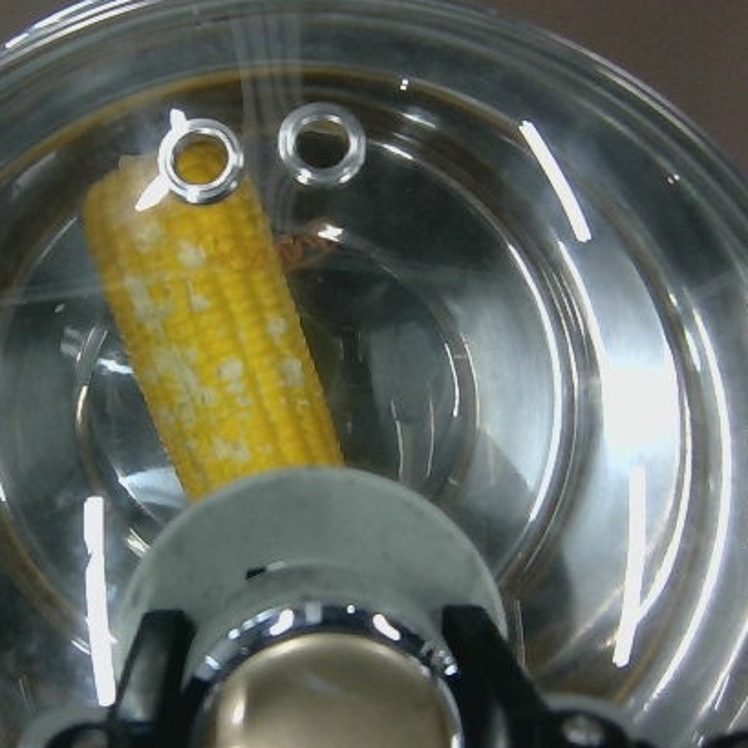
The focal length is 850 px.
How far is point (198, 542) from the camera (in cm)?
15.3
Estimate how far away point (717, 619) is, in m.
0.201
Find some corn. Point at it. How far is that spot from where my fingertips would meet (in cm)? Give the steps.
Where the fingertips would meet: pixel (311, 653), depth ~ 16.0 cm
Corn: pixel (194, 282), depth ~ 22.2 cm
Forward = object depth - fingertip depth = 22.2 - 16.0 = 6.2 cm
Right of the fingertips ~ -2.6 cm
Down from the fingertips ~ -7.5 cm
Total distance = sqrt(forward**2 + right**2 + down**2) = sqrt(6.2**2 + (-2.6)**2 + (-7.5)**2) = 10.1 cm
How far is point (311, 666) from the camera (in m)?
0.130
